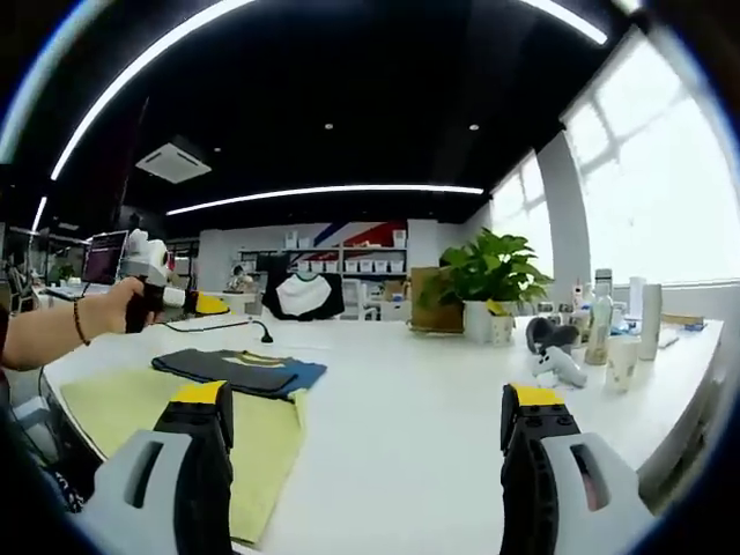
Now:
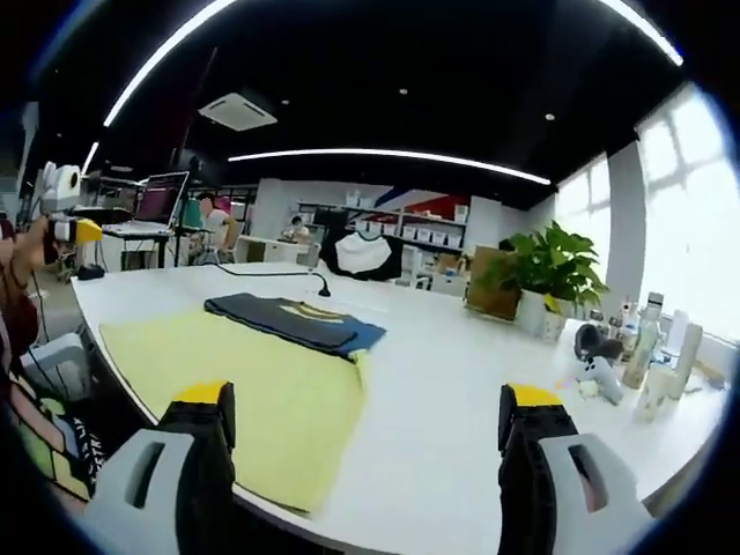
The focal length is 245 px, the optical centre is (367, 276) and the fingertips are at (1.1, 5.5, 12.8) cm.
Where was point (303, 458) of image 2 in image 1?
[247, 495]
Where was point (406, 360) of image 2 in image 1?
[347, 392]
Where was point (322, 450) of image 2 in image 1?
[264, 486]
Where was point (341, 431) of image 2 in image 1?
[282, 468]
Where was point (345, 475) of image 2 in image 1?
[288, 507]
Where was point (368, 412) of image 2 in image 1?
[306, 447]
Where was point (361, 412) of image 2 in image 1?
[299, 448]
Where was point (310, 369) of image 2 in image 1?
[250, 414]
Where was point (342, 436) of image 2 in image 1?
[283, 472]
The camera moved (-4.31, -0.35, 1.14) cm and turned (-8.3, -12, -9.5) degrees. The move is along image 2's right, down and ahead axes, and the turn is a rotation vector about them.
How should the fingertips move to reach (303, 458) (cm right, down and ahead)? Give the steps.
Same point in image 1: (247, 495)
Lens distortion: too large to triangulate
Depth ~ 14.5 cm
Right of the camera ~ -4.9 cm
Down from the camera ~ 14.0 cm
From the fingertips = (right, down, depth) - fingertips = (-4.9, 14.0, 14.5) - (1.1, 5.5, 12.8) = (-6.0, 8.5, 1.7) cm
Between the fingers? no
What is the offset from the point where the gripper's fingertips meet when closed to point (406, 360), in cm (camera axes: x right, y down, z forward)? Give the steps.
Same point in image 1: (347, 392)
Lens distortion: too large to triangulate
Depth ~ 36.6 cm
Right of the camera ~ 6.2 cm
Down from the camera ~ 13.2 cm
From the fingertips = (right, down, depth) - fingertips = (6.2, 13.2, 36.6) - (1.1, 5.5, 12.8) = (5.1, 7.7, 23.8) cm
Between the fingers? no
